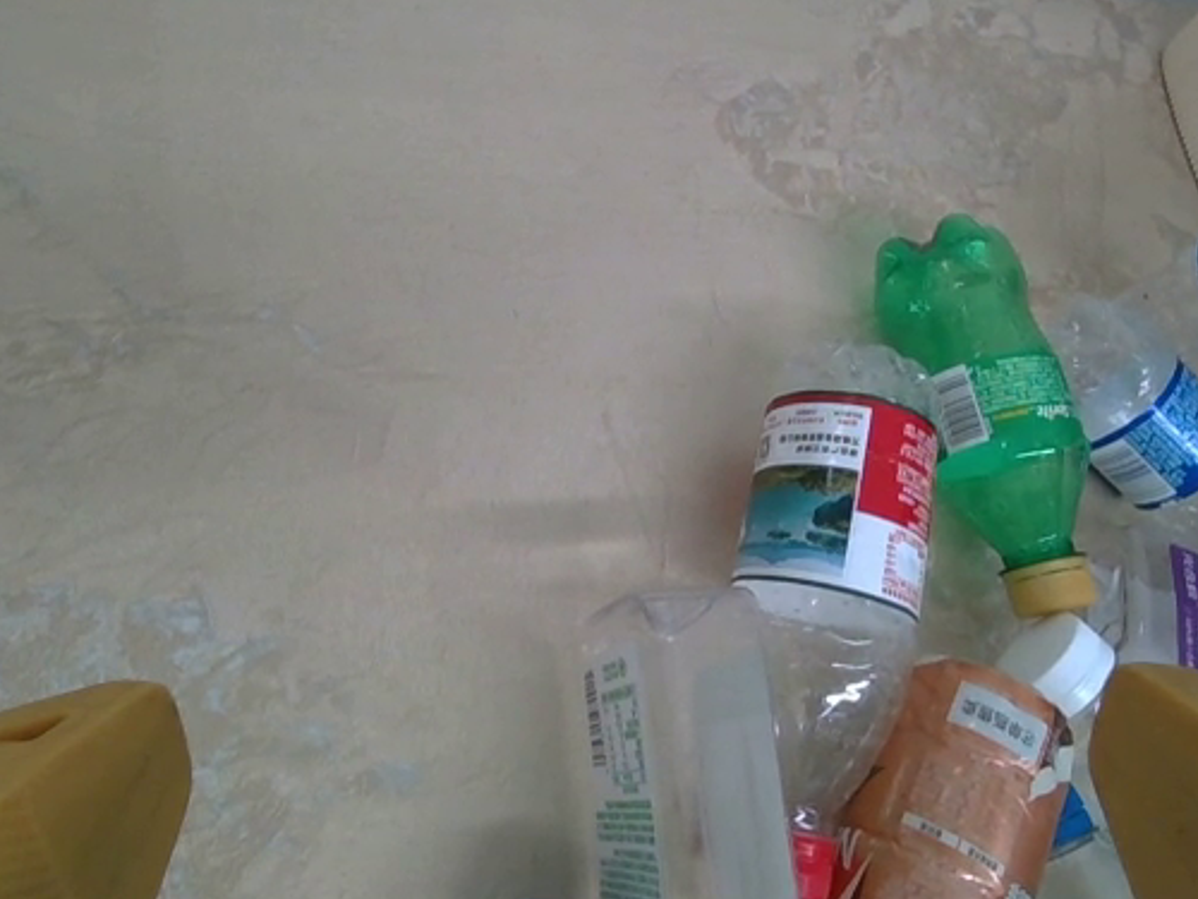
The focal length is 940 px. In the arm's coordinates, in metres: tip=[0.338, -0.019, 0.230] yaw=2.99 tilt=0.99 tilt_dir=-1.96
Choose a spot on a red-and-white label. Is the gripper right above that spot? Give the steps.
Red-and-white label: at (839, 502)
Spot straight below the gripper: (382, 818)
Offset right in the picture ≈ 0.123 m
Offset up in the picture ≈ 0.091 m
Picture right, in the arm's axes = (cos(yaw), sin(yaw)) = (cos(2.99), sin(2.99)) = (-0.989, 0.151)
Picture up, in the arm's axes = (-sin(yaw), cos(yaw)) = (-0.151, -0.989)
Move = offset right * picture right + offset up * picture up = 0.123 * (-0.989, 0.151) + 0.091 * (-0.151, -0.989) = (-0.135, -0.071) m
Target = tip + move = (0.338, -0.019) + (-0.135, -0.071) = (0.203, -0.090) m
Distance to move = sqrt((-0.135)^2 + (-0.071)^2) = 0.153 m
Lined up (within 0.02 m)? 0.153 >= 0.02, so no
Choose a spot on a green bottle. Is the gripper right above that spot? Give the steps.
Green bottle: at (952, 293)
Spot straight below the gripper: (382, 818)
Offset right in the picture ≈ 0.192 m
Offset up in the picture ≈ 0.190 m
Picture right, in the arm's axes = (cos(yaw), sin(yaw)) = (cos(2.99), sin(2.99)) = (-0.989, 0.151)
Picture up, in the arm's axes = (-sin(yaw), cos(yaw)) = (-0.151, -0.989)
Move = offset right * picture right + offset up * picture up = 0.192 * (-0.989, 0.151) + 0.190 * (-0.151, -0.989) = (-0.219, -0.159) m
Target = tip + move = (0.338, -0.019) + (-0.219, -0.159) = (0.119, -0.178) m
Distance to move = sqrt((-0.219)^2 + (-0.159)^2) = 0.271 m
Lined up (within 0.02 m)? 0.271 >= 0.02, so no
